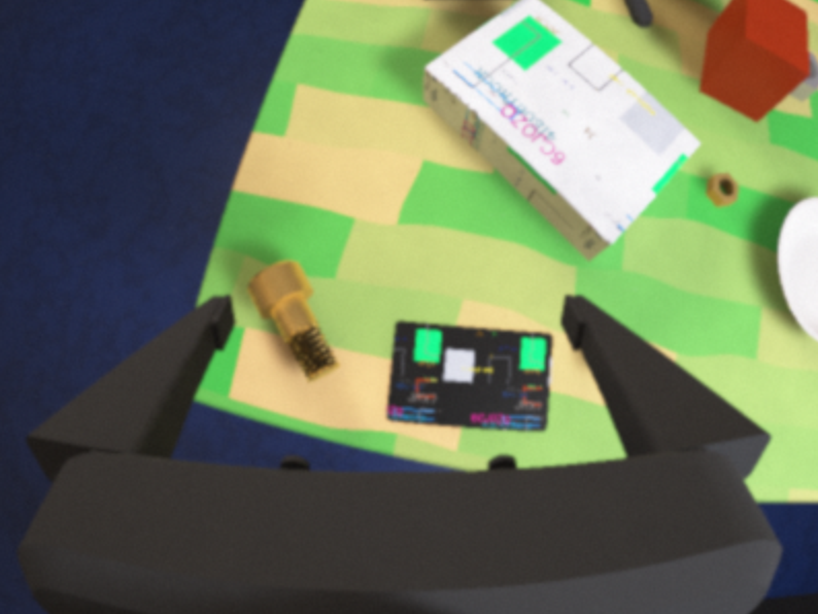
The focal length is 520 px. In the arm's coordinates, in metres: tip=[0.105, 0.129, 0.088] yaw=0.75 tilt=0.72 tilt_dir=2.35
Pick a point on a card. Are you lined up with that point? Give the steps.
Card: at (470, 378)
Where the gripper would land if it went straight down: (403, 346)
Offset right in the picture ~ 0.035 m
Offset up in the picture ~ -0.018 m
Picture right, in the arm's axes = (cos(yaw), sin(yaw)) = (cos(0.75), sin(0.75)) = (0.732, 0.682)
Picture up, in the arm's axes = (-sin(yaw), cos(yaw)) = (-0.682, 0.732)
Move = offset right * picture right + offset up * picture up = 0.035 * (0.732, 0.682) + (-0.018) * (-0.682, 0.732) = (0.038, 0.011) m
Goal = tip + move = (0.105, 0.129) + (0.038, 0.011) = (0.143, 0.140) m
Distance to move = sqrt(0.038**2 + 0.011**2) = 0.040 m
Lined up (within 0.02 m)? 0.040 >= 0.02, so no
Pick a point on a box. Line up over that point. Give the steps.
Box: at (559, 122)
Where the gripper would land if it went straight down: (403, 346)
Offset right in the picture ~ 0.084 m
Offset up in the picture ~ 0.113 m
Picture right, in the arm's axes = (cos(yaw), sin(yaw)) = (cos(0.75), sin(0.75)) = (0.732, 0.682)
Picture up, in the arm's axes = (-sin(yaw), cos(yaw)) = (-0.682, 0.732)
Move = offset right * picture right + offset up * picture up = 0.084 * (0.732, 0.682) + 0.113 * (-0.682, 0.732) = (-0.016, 0.140) m
Goal = tip + move = (0.105, 0.129) + (-0.016, 0.140) = (0.089, 0.269) m
Distance to move = sqrt((-0.016)**2 + 0.140**2) = 0.141 m
Lined up to begin with (within 0.02 m)? 0.141 >= 0.02, so no
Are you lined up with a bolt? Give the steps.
Bolt: at (293, 316)
Where the gripper would land if it went straight down: (403, 346)
Offset right in the picture ~ -0.054 m
Offset up in the picture ~ 0.012 m
Picture right, in the arm's axes = (cos(yaw), sin(yaw)) = (cos(0.75), sin(0.75)) = (0.732, 0.682)
Picture up, in the arm's axes = (-sin(yaw), cos(yaw)) = (-0.682, 0.732)
Move = offset right * picture right + offset up * picture up = -0.054 * (0.732, 0.682) + 0.012 * (-0.682, 0.732) = (-0.048, -0.028) m
Goal = tip + move = (0.105, 0.129) + (-0.048, -0.028) = (0.057, 0.101) m
Distance to move = sqrt((-0.048)**2 + (-0.028)**2) = 0.056 m
Lined up (within 0.02 m)? 0.056 >= 0.02, so no
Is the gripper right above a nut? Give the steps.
Nut: at (726, 186)
Where the gripper would land if it went straight down: (403, 346)
Offset right in the picture ~ 0.209 m
Offset up in the picture ~ 0.092 m
Picture right, in the arm's axes = (cos(yaw), sin(yaw)) = (cos(0.75), sin(0.75)) = (0.732, 0.682)
Picture up, in the arm's axes = (-sin(yaw), cos(yaw)) = (-0.682, 0.732)
Move = offset right * picture right + offset up * picture up = 0.209 * (0.732, 0.682) + 0.092 * (-0.682, 0.732) = (0.090, 0.210) m
Goal = tip + move = (0.105, 0.129) + (0.090, 0.210) = (0.195, 0.339) m
Distance to move = sqrt(0.090**2 + 0.210**2) = 0.228 m
Lined up (within 0.02 m)? 0.228 >= 0.02, so no
